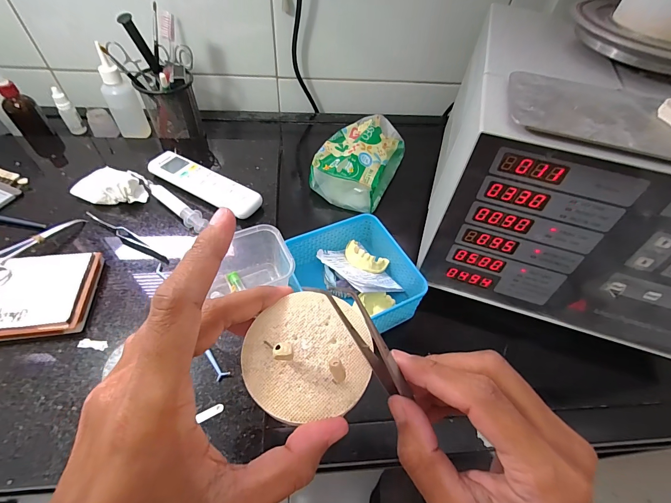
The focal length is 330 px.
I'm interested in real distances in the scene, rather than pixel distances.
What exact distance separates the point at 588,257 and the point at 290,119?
0.54m

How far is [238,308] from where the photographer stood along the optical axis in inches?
6.56

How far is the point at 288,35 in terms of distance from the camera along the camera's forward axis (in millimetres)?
559

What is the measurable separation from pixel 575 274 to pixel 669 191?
104 millimetres

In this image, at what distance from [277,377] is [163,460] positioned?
0.06m

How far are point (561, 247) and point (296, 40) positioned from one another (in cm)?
52.2

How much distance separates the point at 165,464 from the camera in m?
0.11

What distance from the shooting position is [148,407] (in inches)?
4.36

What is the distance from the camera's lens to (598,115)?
26.5cm

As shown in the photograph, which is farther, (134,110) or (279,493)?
(134,110)

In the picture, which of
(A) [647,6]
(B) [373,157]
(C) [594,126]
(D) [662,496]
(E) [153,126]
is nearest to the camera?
(C) [594,126]

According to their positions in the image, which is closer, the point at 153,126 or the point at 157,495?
the point at 157,495

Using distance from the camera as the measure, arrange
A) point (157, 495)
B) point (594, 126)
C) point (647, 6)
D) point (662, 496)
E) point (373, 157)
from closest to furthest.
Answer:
1. point (157, 495)
2. point (594, 126)
3. point (647, 6)
4. point (373, 157)
5. point (662, 496)

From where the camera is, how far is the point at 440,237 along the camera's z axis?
34.7cm

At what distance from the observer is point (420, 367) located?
159 mm

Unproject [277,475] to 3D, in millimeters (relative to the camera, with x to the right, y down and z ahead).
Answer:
(-24, 94, 137)

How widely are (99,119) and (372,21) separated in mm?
543

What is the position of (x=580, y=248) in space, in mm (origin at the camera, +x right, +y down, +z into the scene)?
(236, -3, 315)

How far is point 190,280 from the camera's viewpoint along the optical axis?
0.12m

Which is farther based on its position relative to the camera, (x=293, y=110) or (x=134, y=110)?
(x=293, y=110)

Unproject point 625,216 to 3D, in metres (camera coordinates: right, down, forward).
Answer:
(0.253, -0.031, 0.285)

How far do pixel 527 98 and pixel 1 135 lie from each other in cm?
78.0

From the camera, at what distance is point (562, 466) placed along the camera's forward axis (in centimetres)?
13.0
